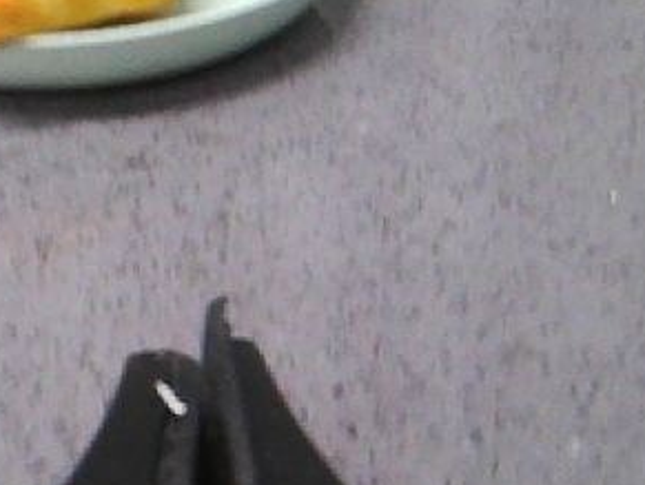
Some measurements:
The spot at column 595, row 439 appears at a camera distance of 22.3 centimetres.
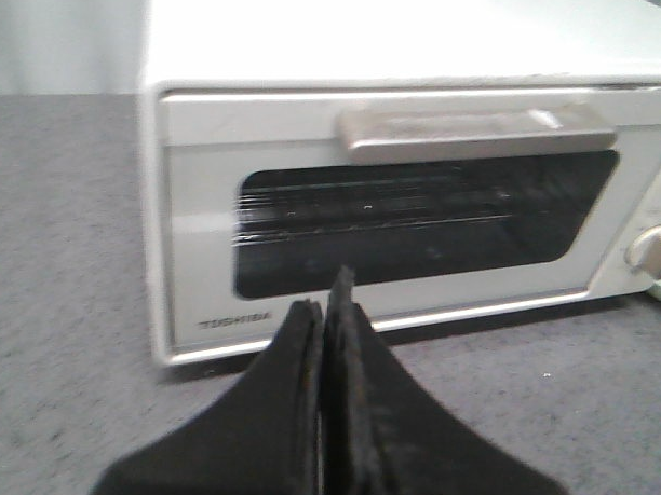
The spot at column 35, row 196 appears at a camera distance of 45.7 centimetres.
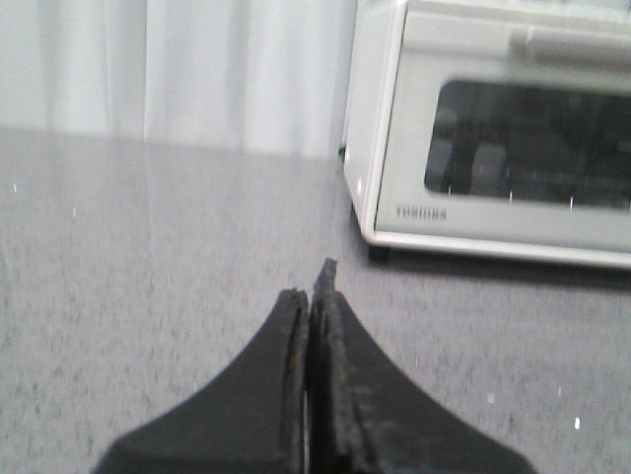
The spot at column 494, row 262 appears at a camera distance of 43.8 centimetres.
